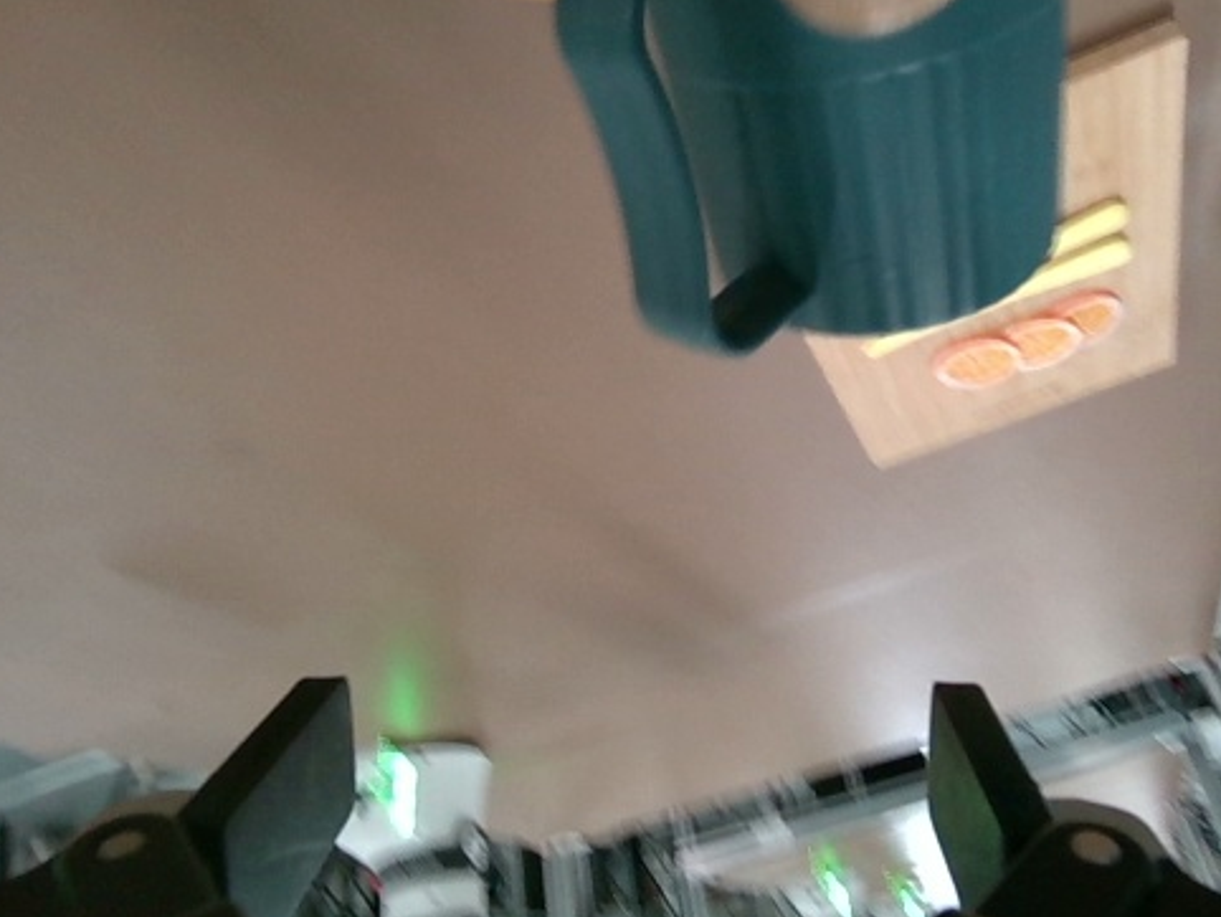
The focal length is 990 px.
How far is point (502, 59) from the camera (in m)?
0.436
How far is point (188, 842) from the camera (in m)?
0.110
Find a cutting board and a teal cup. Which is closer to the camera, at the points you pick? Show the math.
Cutting board: pixel (1126, 84), depth ≈ 49.9 cm
Teal cup: pixel (854, 186), depth ≈ 15.7 cm
Depths: 15.7 < 49.9
Closer: teal cup
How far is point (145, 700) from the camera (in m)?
0.907
